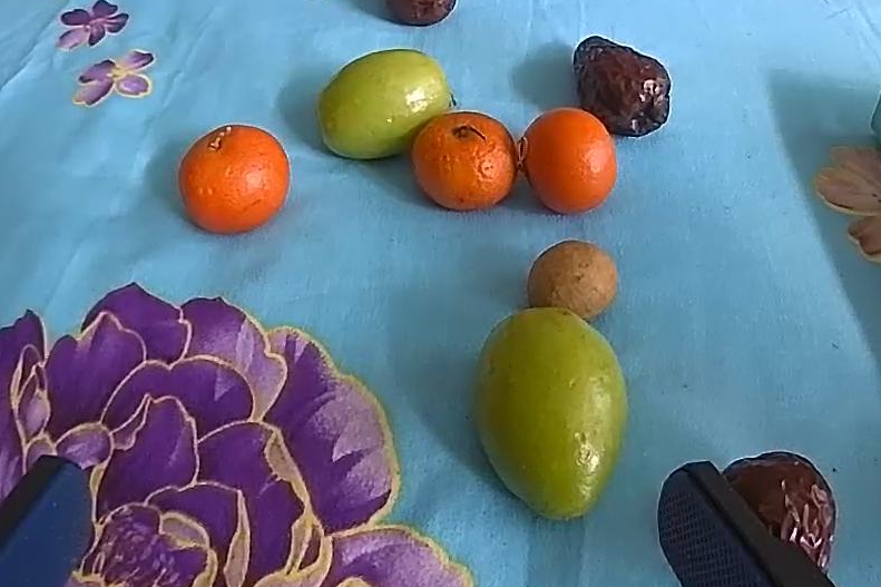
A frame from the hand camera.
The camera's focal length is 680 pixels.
Check whether the width of the green apple-like fruit at (x=379, y=101) is under 100 mm.

Yes

For my depth test, please say which of the wrinkled dark-brown date at (x=787, y=495) and the green apple-like fruit at (x=379, y=101) is the farther object.

The green apple-like fruit

Find the distance between the small tan round fruit at (x=577, y=277) and the camera. Give it in mm.

Approx. 185 mm

